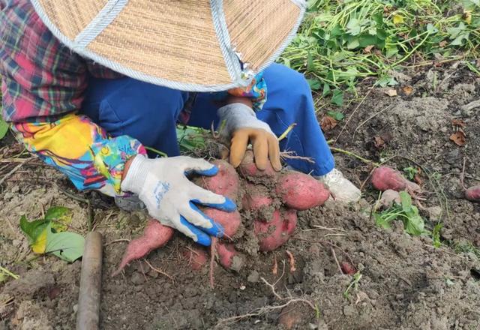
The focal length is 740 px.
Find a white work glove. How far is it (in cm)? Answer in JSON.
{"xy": [177, 194], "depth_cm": 125.1}
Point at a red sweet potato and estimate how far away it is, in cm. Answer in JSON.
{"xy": [145, 243], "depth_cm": 128.4}
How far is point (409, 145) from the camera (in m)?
1.799
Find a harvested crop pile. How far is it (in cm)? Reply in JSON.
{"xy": [250, 215], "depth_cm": 135.5}
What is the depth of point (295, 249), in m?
1.416
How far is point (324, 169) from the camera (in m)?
1.636
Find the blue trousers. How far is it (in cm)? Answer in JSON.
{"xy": [168, 104], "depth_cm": 145.7}
